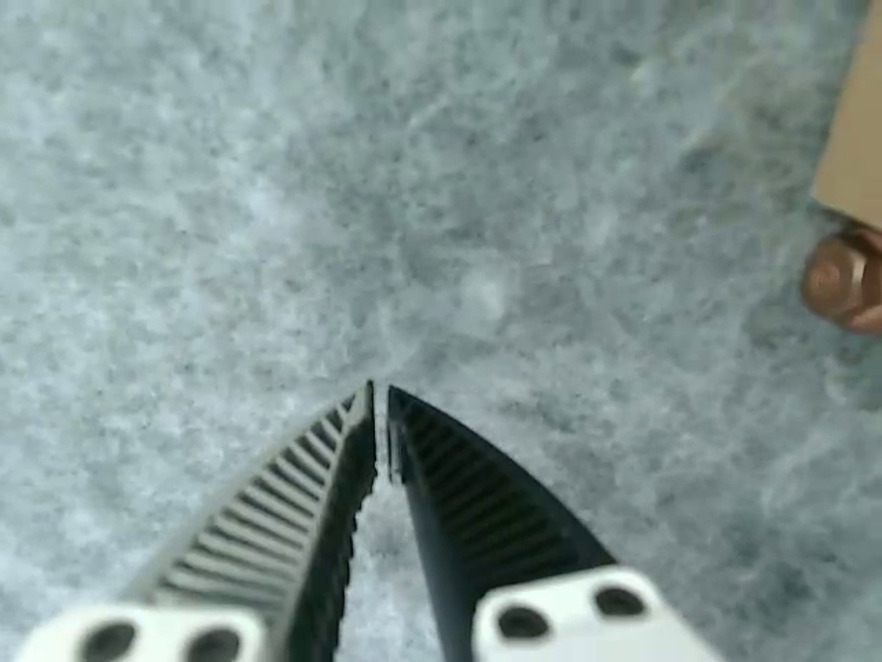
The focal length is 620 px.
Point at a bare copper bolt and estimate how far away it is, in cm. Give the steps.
Position in the image: (844, 269)
Opposite edges: (842, 235), (842, 324)
Size in the image = 324 - 235 = 89 px
Real size ≈ 1.5 cm
Depth = focal length · real size / size in the image = 620 · 1.5 / 89 = 10.4 cm
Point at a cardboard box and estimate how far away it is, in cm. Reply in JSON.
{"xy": [849, 171], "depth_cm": 9.4}
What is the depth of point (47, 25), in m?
0.089
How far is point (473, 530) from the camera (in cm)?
8.9
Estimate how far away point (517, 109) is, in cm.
9.7
